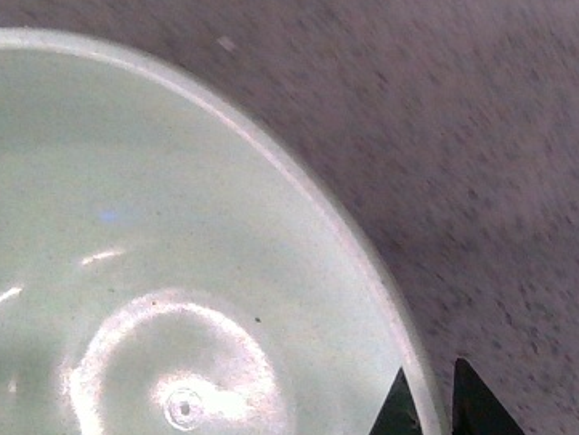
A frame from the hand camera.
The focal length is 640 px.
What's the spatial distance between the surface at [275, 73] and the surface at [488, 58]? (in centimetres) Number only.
7.9
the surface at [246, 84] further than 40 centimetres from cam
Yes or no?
No
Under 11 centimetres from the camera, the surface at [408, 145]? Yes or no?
No
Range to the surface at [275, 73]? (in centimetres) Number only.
24.2
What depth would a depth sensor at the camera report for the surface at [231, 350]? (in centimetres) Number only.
14.7
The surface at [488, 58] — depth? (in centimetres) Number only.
22.8
